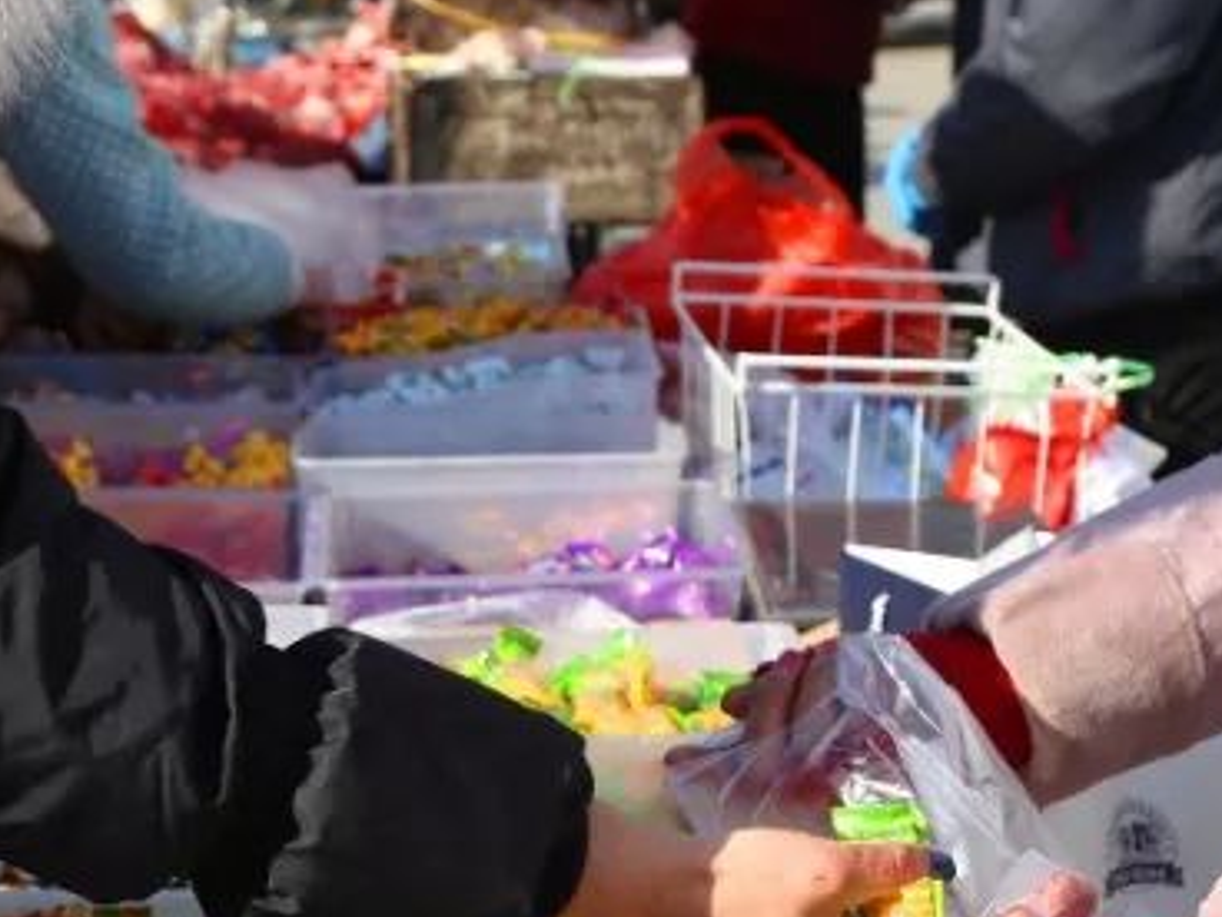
checking depth order, the clear plastic bag at [984, 885] or the surface at [1157, 214] nearer the camera? Tell me briefly.

The nearer one is the clear plastic bag at [984, 885].

Guess how far the surface at [1210, 137] is from the lens. [feet] Tell me briefly.

Estimated at 9.7 ft.

The metal wire basket at [881, 413] and the clear plastic bag at [984, 885]: distance? [feet] Tell me briefly.

My estimate is 3.2 ft.

